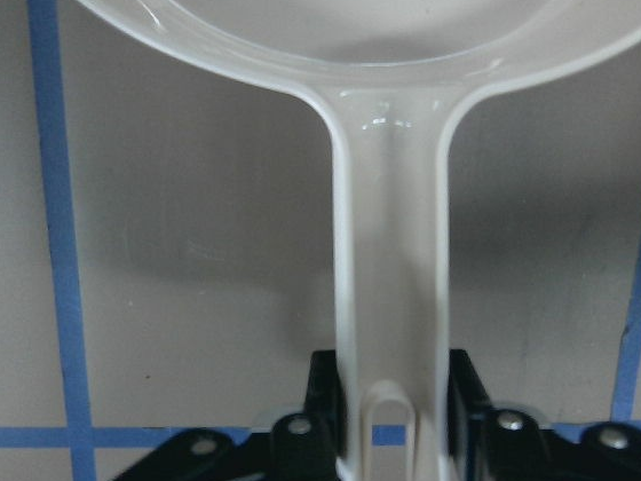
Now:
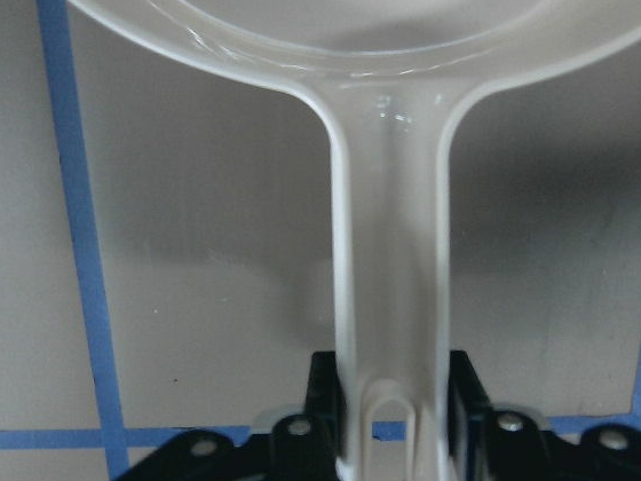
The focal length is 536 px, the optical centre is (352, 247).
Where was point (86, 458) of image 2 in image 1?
[49, 457]
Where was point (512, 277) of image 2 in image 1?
[493, 278]
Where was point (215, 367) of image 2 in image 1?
[190, 364]
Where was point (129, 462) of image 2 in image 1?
[95, 462]
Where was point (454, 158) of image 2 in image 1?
hidden
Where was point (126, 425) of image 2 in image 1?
[94, 424]
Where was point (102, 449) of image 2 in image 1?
[67, 448]
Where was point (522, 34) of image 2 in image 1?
[505, 37]
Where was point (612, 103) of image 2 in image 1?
[591, 108]
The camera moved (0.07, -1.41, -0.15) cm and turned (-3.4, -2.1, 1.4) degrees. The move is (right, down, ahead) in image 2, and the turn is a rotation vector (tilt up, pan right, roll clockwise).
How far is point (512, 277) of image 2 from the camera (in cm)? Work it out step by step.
Same point in image 1: (493, 278)
Lens distortion: small
With the camera's turn undone = (493, 278) rotated by (3.4, 2.1, -1.4) degrees = (514, 243)
Disparity in y = 243 - 277 = -34 px
Pixels from centre = 243 - 247 = -4 px
Depth = (focal length × move down - pixels from centre × move ahead) / disparity = (536 × (-1.41) - (-4) × (-0.15)) / (-34) = (-755.76 - 0.6) / (-34) = -756.36 / (-34) = 22.2 cm
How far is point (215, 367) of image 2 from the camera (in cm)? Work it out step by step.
Same point in image 1: (190, 364)
Lens distortion: small
With the camera's turn undone = (190, 364) rotated by (3.4, 2.1, -1.4) degrees = (215, 334)
Disparity in y = 334 - 367 = -33 px
Pixels from centre = 334 - 247 = 87 px
Depth = (focal length × move down - pixels from centre × move ahead) / disparity = (536 × (-1.41) - 87 × (-0.15)) / (-33) = (-755.76 - (-13.05)) / (-33) = -742.71 / (-33) = 22.5 cm
